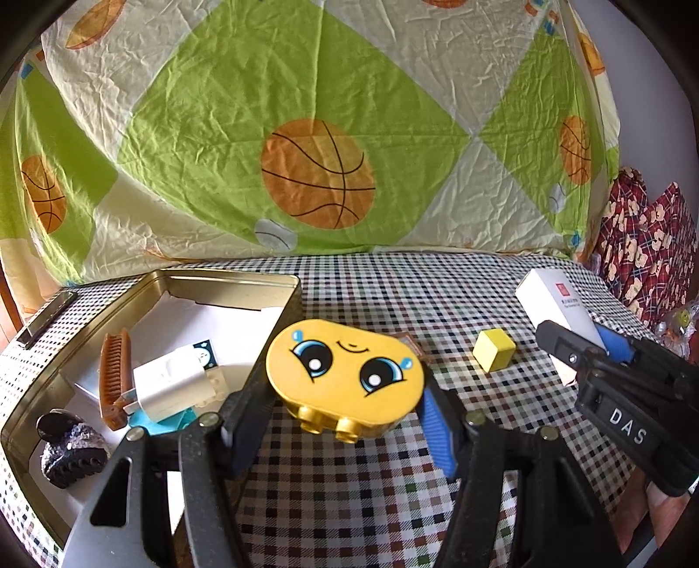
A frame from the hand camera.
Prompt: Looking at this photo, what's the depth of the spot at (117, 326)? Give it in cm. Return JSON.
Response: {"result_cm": 21.1}

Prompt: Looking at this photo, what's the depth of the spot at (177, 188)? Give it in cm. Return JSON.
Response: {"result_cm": 30.4}

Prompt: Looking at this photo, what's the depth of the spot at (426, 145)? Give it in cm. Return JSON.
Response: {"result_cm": 32.4}

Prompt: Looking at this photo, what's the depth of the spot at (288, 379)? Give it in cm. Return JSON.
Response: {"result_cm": 9.5}

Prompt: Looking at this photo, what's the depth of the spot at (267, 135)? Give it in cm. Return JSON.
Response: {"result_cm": 28.5}

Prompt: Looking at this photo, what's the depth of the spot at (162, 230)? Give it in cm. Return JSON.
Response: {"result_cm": 33.9}

